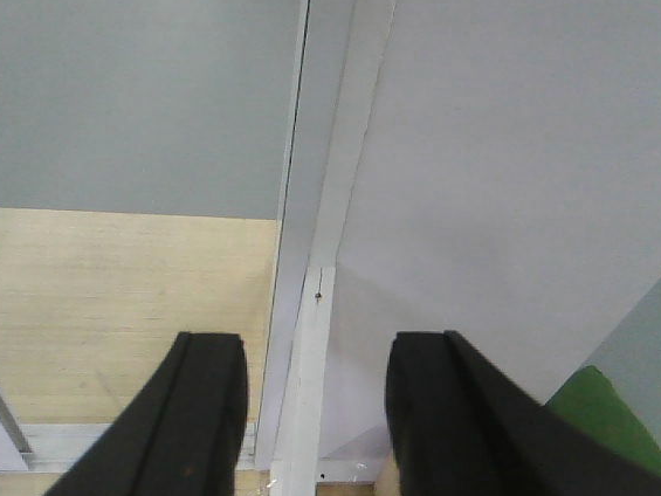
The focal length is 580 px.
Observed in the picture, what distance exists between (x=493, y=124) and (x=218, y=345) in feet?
1.552

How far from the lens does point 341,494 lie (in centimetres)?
102.7

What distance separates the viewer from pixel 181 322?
1193 millimetres

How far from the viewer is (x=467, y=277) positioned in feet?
2.300

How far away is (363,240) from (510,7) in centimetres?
28.1

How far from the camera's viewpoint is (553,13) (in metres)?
0.452

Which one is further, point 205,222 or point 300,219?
point 205,222

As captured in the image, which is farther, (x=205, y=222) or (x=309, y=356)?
(x=205, y=222)

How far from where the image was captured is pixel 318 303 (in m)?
0.676

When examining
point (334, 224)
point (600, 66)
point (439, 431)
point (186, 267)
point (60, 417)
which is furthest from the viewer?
point (186, 267)

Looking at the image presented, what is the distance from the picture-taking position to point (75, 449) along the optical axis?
1.017 metres

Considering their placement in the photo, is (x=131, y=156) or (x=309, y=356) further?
(x=131, y=156)

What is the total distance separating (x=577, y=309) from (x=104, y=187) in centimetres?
116.8

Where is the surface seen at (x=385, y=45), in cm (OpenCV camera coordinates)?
(4.4, -16.2, 45.7)

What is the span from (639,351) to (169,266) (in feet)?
3.034

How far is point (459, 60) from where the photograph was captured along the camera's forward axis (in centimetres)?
47.7

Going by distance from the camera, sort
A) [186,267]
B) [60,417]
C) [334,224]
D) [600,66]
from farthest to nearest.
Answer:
1. [186,267]
2. [60,417]
3. [334,224]
4. [600,66]

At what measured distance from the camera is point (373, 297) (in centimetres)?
71.8

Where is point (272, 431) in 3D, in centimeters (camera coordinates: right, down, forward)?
(-9.5, 29.8, 96.3)

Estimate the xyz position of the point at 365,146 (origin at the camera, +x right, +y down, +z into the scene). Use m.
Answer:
(0.033, -0.095, 0.538)

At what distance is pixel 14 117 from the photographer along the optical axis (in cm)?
151.5

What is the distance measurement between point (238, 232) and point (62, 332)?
1.450 ft

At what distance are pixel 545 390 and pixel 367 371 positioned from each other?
289mm
